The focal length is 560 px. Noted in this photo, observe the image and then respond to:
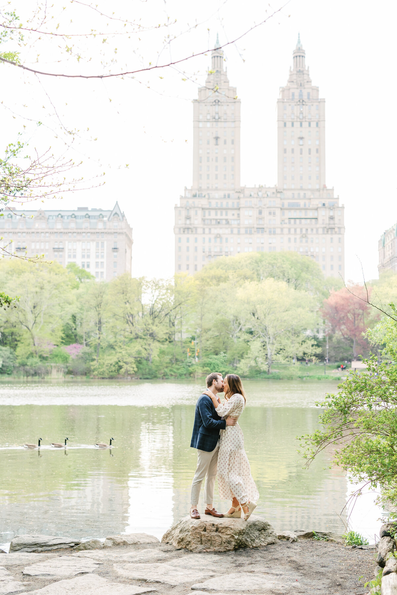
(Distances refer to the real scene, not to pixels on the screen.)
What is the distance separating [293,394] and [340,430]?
106ft

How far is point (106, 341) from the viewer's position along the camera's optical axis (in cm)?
5806

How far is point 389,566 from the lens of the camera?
466 cm

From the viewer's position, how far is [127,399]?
34156 millimetres

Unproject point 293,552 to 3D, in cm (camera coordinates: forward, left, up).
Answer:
(628, -107, -289)

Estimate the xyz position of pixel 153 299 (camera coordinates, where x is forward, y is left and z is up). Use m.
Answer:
(59.81, 4.90, -0.23)

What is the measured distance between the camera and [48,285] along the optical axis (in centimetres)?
5609

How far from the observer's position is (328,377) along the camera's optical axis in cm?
5431

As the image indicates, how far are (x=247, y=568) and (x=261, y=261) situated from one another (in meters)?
69.1

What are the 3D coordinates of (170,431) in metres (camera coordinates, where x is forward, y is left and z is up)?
(20.55, 1.02, -4.97)

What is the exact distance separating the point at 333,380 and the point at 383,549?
159 feet

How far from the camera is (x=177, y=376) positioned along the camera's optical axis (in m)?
57.0

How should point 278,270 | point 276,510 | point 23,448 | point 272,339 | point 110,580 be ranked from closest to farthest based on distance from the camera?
point 110,580 < point 276,510 < point 23,448 < point 272,339 < point 278,270

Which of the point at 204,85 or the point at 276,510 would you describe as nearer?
the point at 204,85

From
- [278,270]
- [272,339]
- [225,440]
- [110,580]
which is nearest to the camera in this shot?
[110,580]

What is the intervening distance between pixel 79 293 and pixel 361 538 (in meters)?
60.2

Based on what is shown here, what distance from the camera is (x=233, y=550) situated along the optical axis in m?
6.21

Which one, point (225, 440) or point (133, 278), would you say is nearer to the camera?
point (225, 440)

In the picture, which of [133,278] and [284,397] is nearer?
[284,397]

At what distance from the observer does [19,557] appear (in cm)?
611

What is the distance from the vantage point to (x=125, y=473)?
13.3 meters

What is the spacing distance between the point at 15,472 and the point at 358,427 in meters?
9.44

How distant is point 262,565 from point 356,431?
36.1 ft
